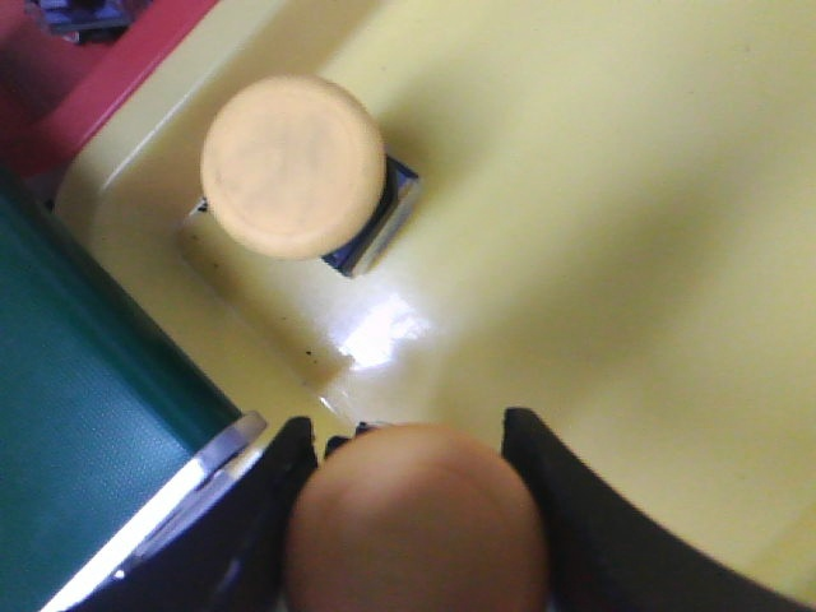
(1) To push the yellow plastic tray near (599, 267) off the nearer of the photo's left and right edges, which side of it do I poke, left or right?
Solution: left
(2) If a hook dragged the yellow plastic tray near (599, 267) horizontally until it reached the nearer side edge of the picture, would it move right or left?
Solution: right
